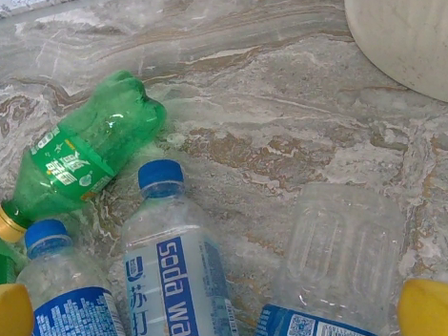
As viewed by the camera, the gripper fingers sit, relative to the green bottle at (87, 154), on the right.
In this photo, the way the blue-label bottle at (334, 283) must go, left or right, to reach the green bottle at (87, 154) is left.
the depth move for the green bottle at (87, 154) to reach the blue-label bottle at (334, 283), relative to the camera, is closer
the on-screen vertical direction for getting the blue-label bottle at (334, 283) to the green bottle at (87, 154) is up
